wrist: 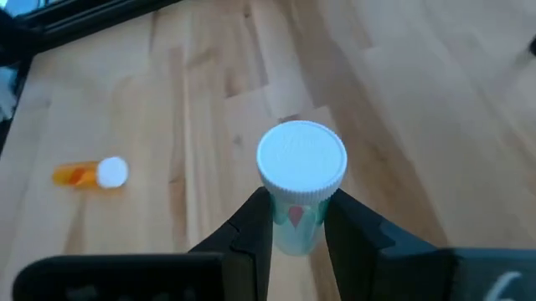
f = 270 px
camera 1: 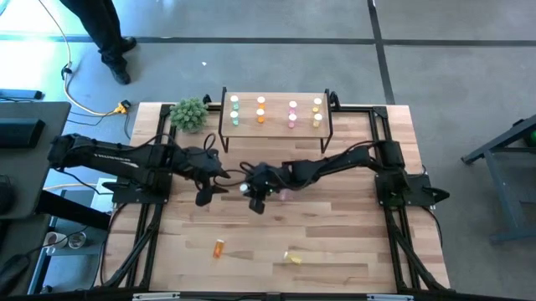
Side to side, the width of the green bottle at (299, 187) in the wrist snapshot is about 21 millimeters.
